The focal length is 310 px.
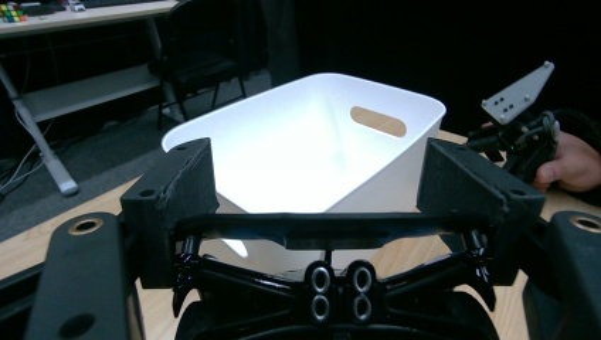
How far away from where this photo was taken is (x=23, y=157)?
163.9 centimetres

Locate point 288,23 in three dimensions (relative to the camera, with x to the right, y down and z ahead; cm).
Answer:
(-5.5, -65.7, 136.9)

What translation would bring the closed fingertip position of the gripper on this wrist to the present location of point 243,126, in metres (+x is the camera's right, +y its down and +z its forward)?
(-0.069, -0.044, 0.235)

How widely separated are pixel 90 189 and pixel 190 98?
3.207 ft

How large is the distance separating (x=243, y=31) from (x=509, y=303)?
2567 millimetres

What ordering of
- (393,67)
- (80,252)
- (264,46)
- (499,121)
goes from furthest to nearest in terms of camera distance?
1. (264,46)
2. (393,67)
3. (499,121)
4. (80,252)

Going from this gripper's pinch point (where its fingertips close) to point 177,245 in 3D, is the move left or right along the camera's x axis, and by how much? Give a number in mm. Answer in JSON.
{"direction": "left", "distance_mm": 36}

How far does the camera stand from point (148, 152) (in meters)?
1.736

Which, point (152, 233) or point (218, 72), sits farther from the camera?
point (218, 72)

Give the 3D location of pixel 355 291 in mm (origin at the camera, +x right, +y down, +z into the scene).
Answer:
(12, 26, 65)

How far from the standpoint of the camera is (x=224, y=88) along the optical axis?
238.6 cm

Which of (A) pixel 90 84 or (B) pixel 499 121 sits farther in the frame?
(A) pixel 90 84

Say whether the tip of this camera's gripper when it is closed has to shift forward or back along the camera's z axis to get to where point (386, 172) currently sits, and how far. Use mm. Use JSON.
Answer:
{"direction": "forward", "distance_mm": 138}

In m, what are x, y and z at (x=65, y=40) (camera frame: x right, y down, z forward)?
(-1.245, -0.691, 1.618)

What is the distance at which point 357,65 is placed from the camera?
1.112 m

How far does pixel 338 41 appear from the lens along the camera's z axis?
3.775 ft

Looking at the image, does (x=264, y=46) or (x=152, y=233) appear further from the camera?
(x=264, y=46)

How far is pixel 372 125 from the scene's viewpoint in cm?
60.8

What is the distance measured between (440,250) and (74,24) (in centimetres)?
148.0

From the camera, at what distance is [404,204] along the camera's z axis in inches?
13.52

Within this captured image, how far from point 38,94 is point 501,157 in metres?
1.970

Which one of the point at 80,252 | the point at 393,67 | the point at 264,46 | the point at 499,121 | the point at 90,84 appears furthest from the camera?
the point at 264,46

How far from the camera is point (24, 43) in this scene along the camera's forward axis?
1506mm

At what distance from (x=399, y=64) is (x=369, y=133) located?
2.204ft

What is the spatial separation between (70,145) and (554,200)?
7.222 feet

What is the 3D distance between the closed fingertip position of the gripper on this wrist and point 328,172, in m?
0.360

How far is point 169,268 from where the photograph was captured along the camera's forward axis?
77mm
